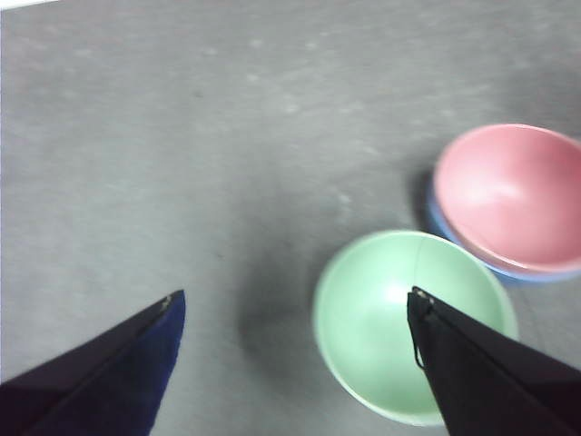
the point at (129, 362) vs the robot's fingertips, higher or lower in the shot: lower
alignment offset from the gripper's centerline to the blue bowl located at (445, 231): right by 13.2 centimetres, down by 6.8 centimetres
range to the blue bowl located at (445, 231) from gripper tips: 27.0 centimetres
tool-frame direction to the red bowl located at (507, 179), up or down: down
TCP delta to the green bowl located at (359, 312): right by 5.8 centimetres, down by 14.3 centimetres, forward by 21.1 centimetres
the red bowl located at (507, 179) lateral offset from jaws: right by 21.4 centimetres
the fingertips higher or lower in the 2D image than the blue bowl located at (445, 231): lower
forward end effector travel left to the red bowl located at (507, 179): 29.6 centimetres
